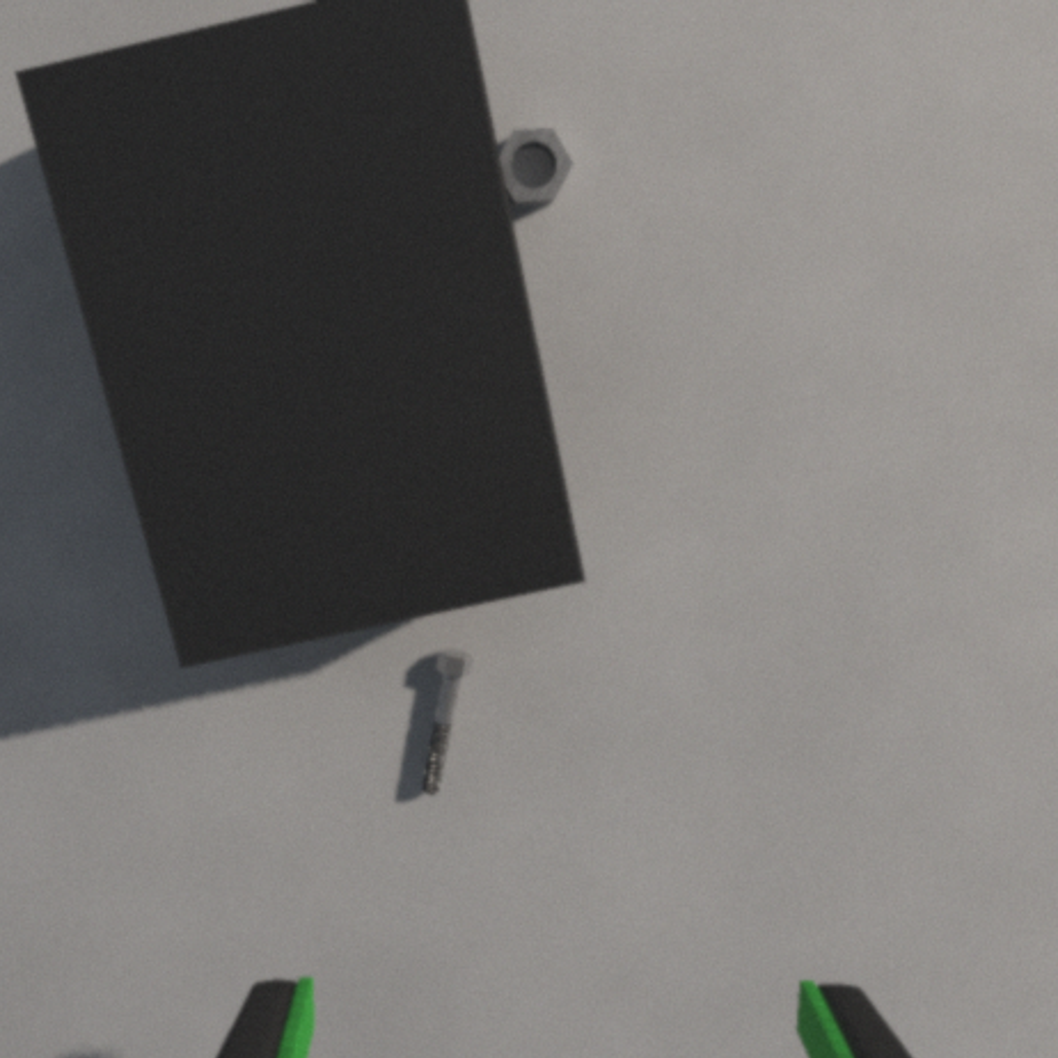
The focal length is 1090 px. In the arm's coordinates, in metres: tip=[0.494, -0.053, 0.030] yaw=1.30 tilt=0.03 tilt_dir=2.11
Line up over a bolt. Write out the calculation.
Bolt: at (445, 711)
Spot straight below the gripper: (518, 757)
Error right in the image ≈ -0.016 m
Error up in the image ≈ 0.012 m
Image right, in the arm's axes = (cos(yaw), sin(yaw)) = (cos(1.30), sin(1.30)) = (0.267, 0.964)
Image up, in the arm's axes = (-sin(yaw), cos(yaw)) = (-0.964, 0.267)
Move = error right · image right + error up · image up = -0.016 · (0.267, 0.964) + 0.012 · (-0.964, 0.267) = (-0.016, -0.012) m
New position = tip + move = (0.494, -0.053) + (-0.016, -0.012) = (0.478, -0.065) m
Distance to move = √((-0.016)² + (-0.012)²) = 0.02000 m
Lined up to begin with (within 0.02 m)? 0.02000 ≥ 0.02, so no
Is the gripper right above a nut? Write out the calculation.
Nut: at (553, 149)
Spot straight below the gripper: (518, 757)
Error right in the image ≈ 0.004 m
Error up in the image ≈ 0.123 m
Image right, in the arm's axes = (cos(yaw), sin(yaw)) = (cos(1.30), sin(1.30)) = (0.267, 0.964)
Image up, in the arm's axes = (-sin(yaw), cos(yaw)) = (-0.964, 0.267)
Move = error right · image right + error up · image up = 0.004 · (0.267, 0.964) + 0.123 · (-0.964, 0.267) = (-0.118, 0.037) m
New position = tip + move = (0.494, -0.053) + (-0.118, 0.037) = (0.376, -0.016) m
Distance to move = √((-0.118)² + 0.037²) = 0.124 m
Lined up (within 0.02 m)? 0.124 ≥ 0.02, so no
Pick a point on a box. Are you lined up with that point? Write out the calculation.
Box: at (308, 319)
Spot straight below the gripper: (518, 757)
Error right in the image ≈ -0.038 m
Error up in the image ≈ 0.091 m
Image right, in the arm's axes = (cos(yaw), sin(yaw)) = (cos(1.30), sin(1.30)) = (0.267, 0.964)
Image up, in the arm's axes = (-sin(yaw), cos(yaw)) = (-0.964, 0.267)
Move = error right · image right + error up · image up = -0.038 · (0.267, 0.964) + 0.091 · (-0.964, 0.267) = (-0.098, -0.012) m
New position = tip + move = (0.494, -0.053) + (-0.098, -0.012) = (0.396, -0.065) m
Distance to move = √((-0.098)² + (-0.012)²) = 0.099 m
Lined up (within 0.02 m)? 0.099 ≥ 0.02, so no
